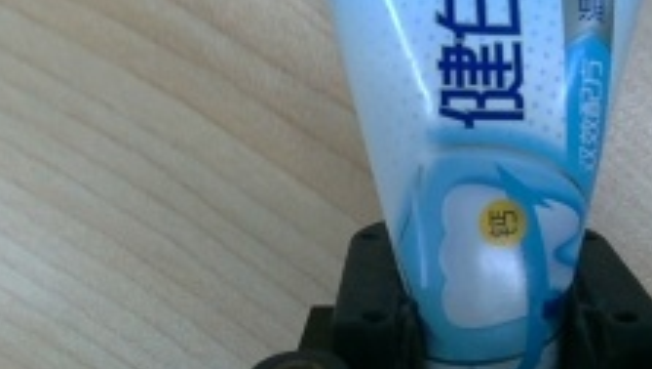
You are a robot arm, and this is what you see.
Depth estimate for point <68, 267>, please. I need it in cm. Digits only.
13.2
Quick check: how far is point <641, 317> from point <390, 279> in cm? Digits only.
3.1
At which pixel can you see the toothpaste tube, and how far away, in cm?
<480, 144>, 7.3 cm
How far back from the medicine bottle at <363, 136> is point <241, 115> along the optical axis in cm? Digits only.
no medicine bottle in view
